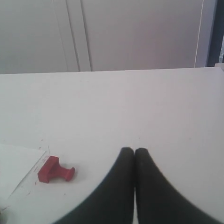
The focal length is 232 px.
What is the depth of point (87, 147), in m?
0.437
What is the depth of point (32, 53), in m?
0.960
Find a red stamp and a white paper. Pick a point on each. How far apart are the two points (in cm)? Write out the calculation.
Red stamp: at (55, 171), depth ≈ 38.4 cm
White paper: at (6, 164), depth ≈ 40.9 cm
Gap across the image ≈ 9.4 cm
Depth gap = 40.9 - 38.4 = 2.5 cm
Distance = sqrt(gap across the image^2 + depth gap^2) = sqrt(9.4^2 + 2.5^2) = 9.7 cm
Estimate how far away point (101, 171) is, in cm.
38.8
